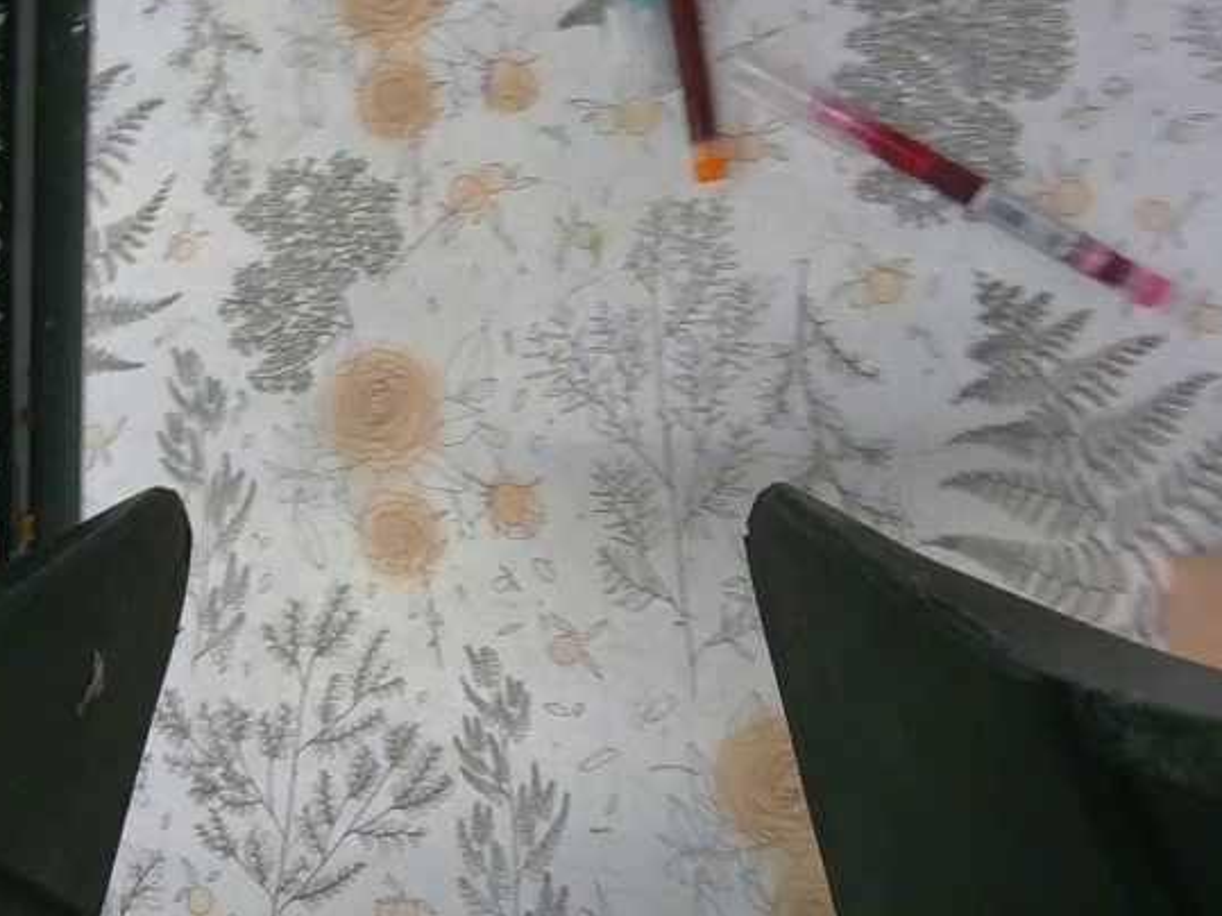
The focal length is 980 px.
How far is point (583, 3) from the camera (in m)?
0.33
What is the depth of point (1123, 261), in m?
0.28
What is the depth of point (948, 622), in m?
0.09
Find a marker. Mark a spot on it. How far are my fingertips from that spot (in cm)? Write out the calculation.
Where the fingertips would meet: pixel (466, 508), depth ≈ 14.9 cm
Marker: pixel (778, 87), depth ≈ 30.5 cm
Ahead = object depth - fingertip depth = 30.5 - 14.9 = 15.6 cm
Right of the fingertips ≈ 9.7 cm
Down from the fingertips ≈ -11.2 cm
Distance = √(ahead² + right² + down²) = √(15.6² + 9.7² + (-11.2)²) = 21.5 cm
